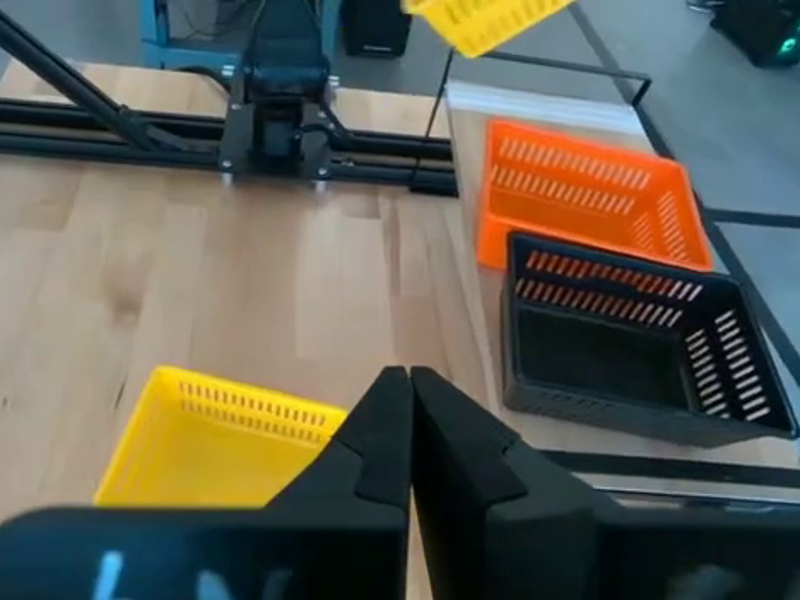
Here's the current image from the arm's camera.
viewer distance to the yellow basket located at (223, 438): 17.7 in
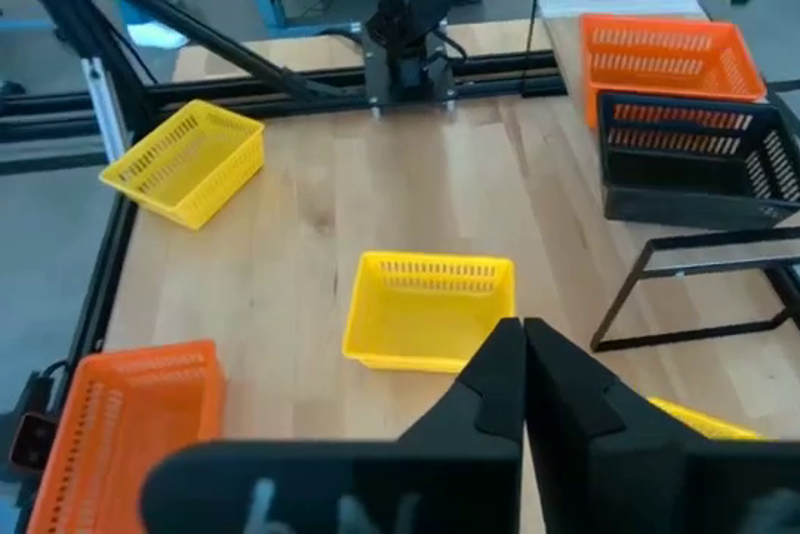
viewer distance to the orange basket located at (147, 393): 17.6 in
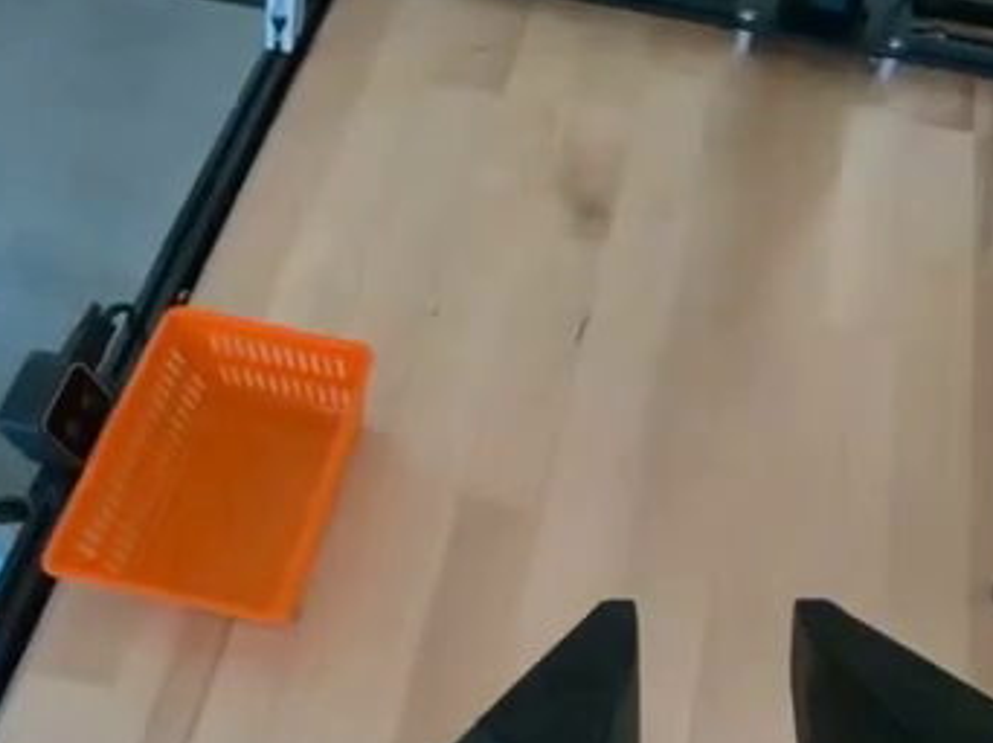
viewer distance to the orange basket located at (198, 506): 19.7 in
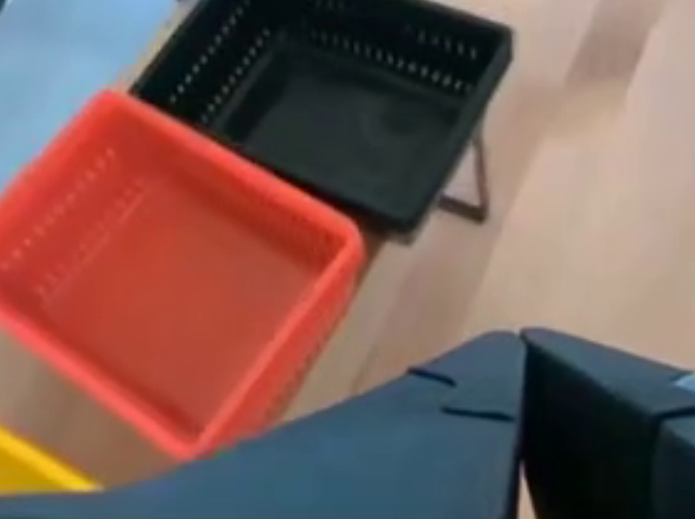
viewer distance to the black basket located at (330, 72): 17.1 in
